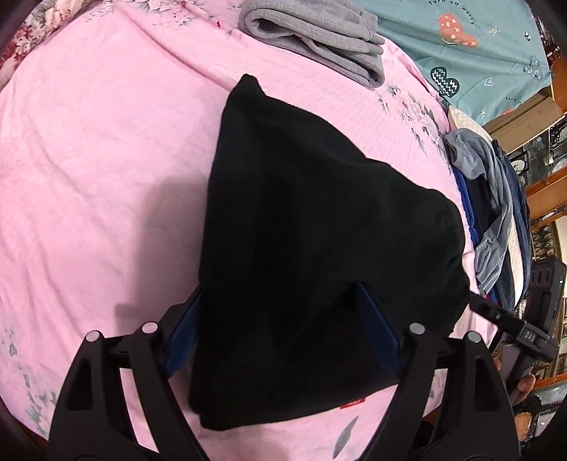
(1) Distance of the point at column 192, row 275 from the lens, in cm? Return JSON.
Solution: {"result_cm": 12.8}
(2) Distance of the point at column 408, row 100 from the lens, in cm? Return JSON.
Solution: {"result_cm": 37.7}
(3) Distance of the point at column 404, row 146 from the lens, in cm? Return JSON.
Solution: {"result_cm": 30.2}
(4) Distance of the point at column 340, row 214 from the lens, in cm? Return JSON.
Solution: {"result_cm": 13.3}
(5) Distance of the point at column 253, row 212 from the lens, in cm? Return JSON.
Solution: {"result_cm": 12.9}
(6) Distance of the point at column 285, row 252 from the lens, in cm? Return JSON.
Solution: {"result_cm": 12.2}
